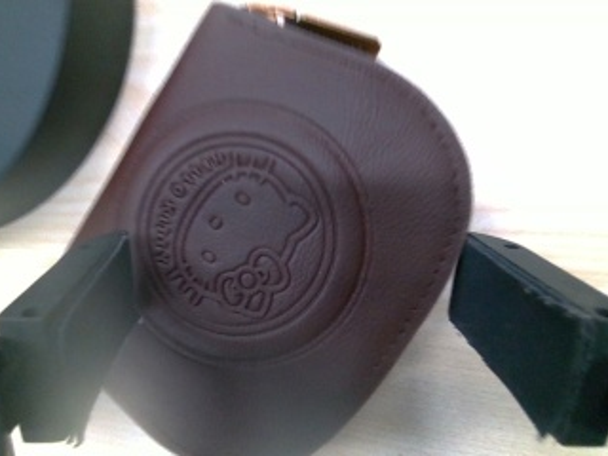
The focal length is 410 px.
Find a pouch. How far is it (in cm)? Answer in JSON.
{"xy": [278, 236], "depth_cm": 9.8}
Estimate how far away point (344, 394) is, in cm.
9.8
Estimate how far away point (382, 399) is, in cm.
12.3
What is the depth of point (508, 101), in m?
0.11
